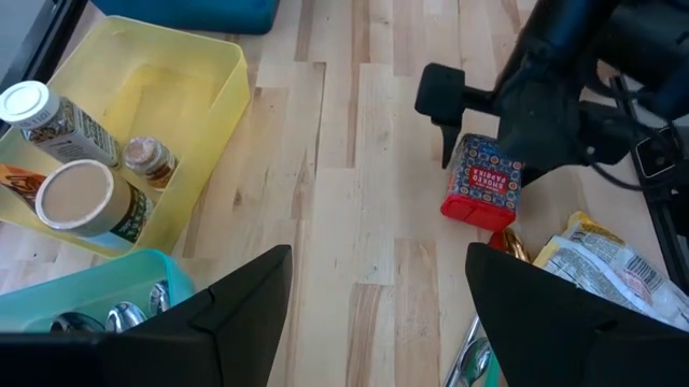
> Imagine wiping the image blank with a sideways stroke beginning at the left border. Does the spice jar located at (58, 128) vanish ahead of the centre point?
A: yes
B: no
A
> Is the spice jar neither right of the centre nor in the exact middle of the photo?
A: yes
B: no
A
